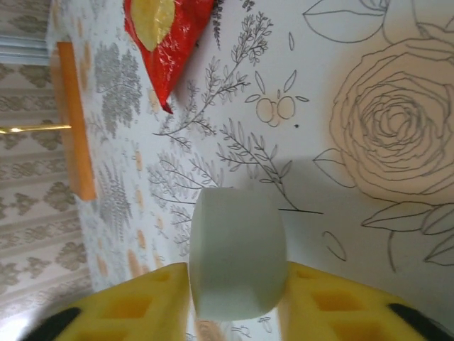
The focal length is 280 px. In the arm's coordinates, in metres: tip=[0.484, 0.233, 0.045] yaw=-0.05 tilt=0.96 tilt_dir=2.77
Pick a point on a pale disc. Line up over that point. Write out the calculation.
Pale disc: at (237, 259)
Spot straight below the gripper: (287, 252)
Gap right in the picture ~ 0.014 m (as if seen from straight overhead; perspective puts the point's pixel left of the landing spot)
Gap up in the picture ~ 0.015 m (as if seen from straight overhead; perspective puts the point's pixel below the landing spot)
Picture right, in the arm's axes = (cos(yaw), sin(yaw)) = (cos(-0.05), sin(-0.05)) = (0.999, -0.050)
Picture up, in the arm's axes = (-sin(yaw), cos(yaw)) = (0.050, 0.999)
Move = gap right * picture right + gap up * picture up = 0.014 * (0.999, -0.050) + 0.015 * (0.050, 0.999) = (0.015, 0.014) m
New position = tip + move = (0.484, 0.233) + (0.015, 0.014) = (0.499, 0.247) m
Distance to move = sqrt(0.015**2 + 0.014**2) = 0.021 m
Lined up already (within 0.02 m)? 0.021 >= 0.02, so no
